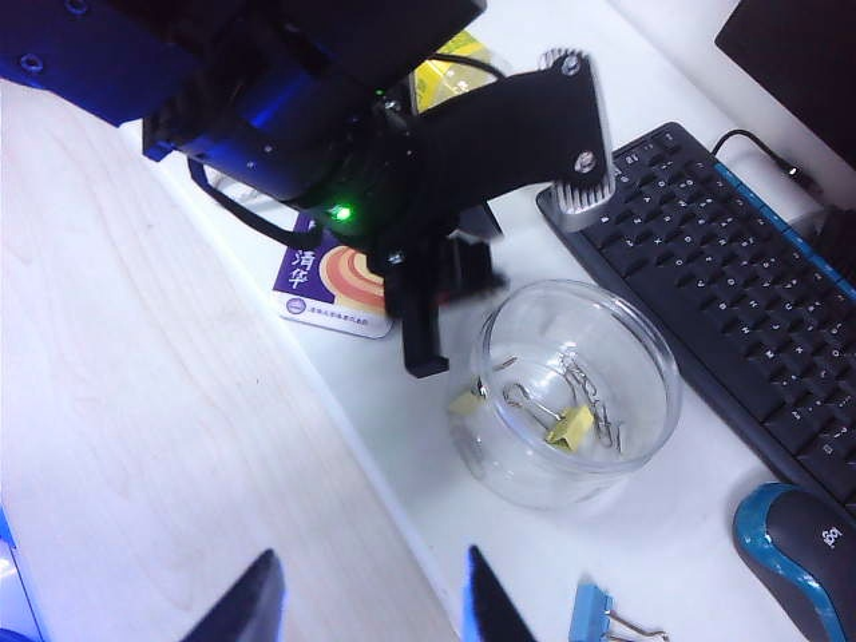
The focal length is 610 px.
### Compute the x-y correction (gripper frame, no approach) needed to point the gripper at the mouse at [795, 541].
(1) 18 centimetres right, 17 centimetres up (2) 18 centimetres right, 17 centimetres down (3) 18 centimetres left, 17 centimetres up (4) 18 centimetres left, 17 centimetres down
(2)

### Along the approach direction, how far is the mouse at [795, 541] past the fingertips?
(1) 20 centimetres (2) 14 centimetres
(2)

